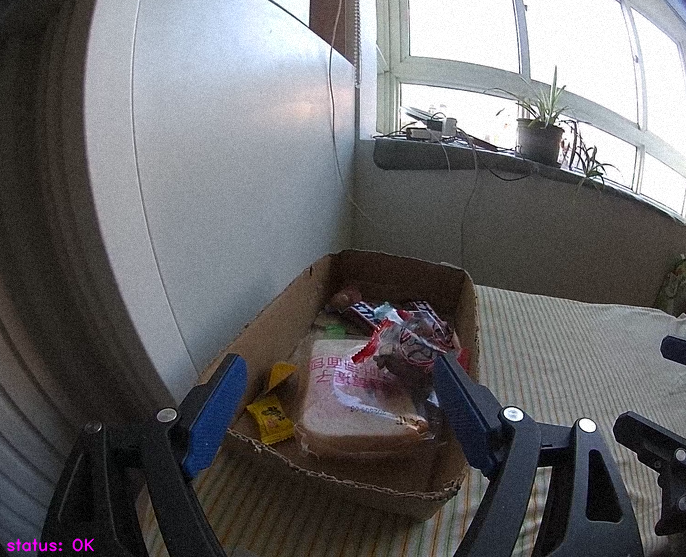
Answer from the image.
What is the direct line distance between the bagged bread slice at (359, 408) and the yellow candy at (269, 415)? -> 7.3 centimetres
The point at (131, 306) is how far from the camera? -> 13.9 centimetres
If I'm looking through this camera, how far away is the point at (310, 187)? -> 43.1 centimetres
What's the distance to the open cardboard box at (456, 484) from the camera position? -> 10.2 centimetres
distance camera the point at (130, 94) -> 10.6 centimetres
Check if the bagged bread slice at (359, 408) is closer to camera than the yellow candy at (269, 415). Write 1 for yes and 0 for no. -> 1
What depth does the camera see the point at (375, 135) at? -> 82.9 centimetres
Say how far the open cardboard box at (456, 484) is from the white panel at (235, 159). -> 29.3 centimetres
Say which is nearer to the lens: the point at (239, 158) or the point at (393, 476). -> The point at (393, 476)
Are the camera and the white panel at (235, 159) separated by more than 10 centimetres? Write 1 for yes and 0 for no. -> 1
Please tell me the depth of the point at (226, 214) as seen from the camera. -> 23.9 centimetres
